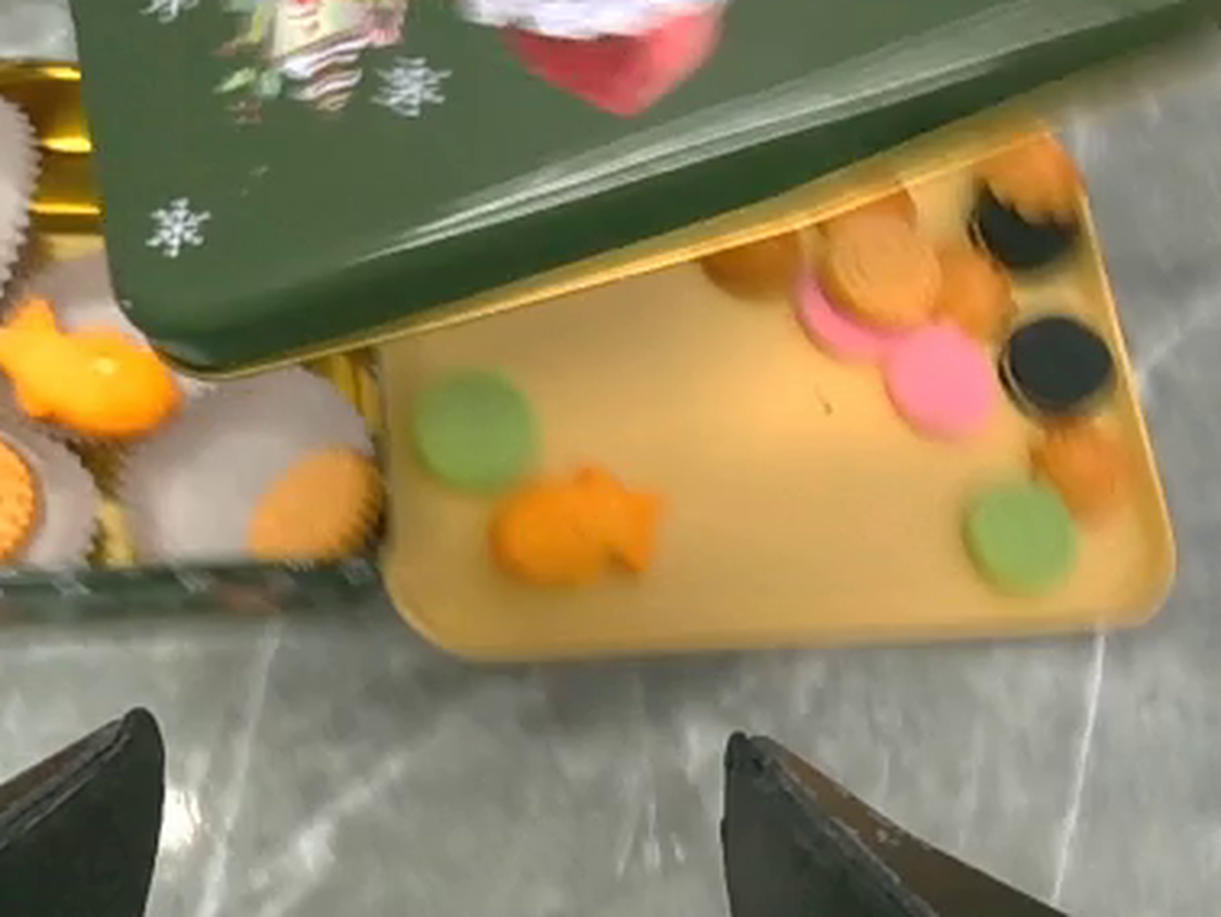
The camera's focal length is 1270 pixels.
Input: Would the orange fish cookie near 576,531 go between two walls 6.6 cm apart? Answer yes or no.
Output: yes
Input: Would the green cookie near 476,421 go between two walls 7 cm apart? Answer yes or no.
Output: yes
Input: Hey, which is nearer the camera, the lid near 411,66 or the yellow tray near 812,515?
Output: the lid
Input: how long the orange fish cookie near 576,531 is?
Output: 5.9 cm
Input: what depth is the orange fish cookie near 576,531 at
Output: 42.5 cm
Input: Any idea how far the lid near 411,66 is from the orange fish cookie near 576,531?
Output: 25.2 cm
